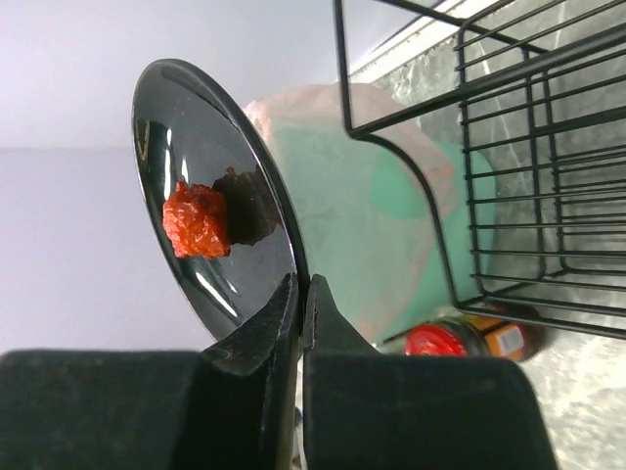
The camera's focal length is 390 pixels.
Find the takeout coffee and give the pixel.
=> I can't tell, because I don't see any takeout coffee.
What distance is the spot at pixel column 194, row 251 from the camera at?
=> 17.7 cm
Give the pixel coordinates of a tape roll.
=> I can't see the tape roll here.
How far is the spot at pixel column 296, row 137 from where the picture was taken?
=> 23.0 cm
